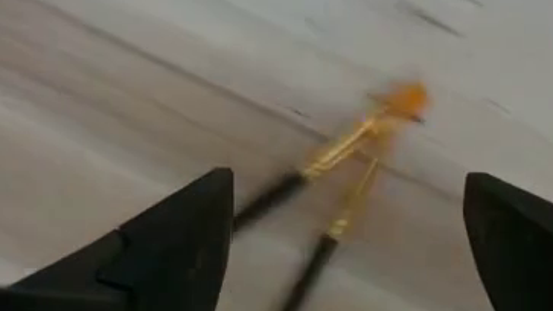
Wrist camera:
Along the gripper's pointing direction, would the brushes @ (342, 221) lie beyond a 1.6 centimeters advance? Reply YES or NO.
YES
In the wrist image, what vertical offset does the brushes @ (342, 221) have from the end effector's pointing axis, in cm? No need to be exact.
Down 3 centimeters
